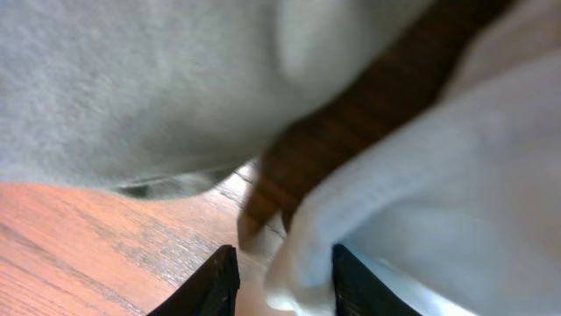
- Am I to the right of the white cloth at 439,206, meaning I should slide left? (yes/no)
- No.
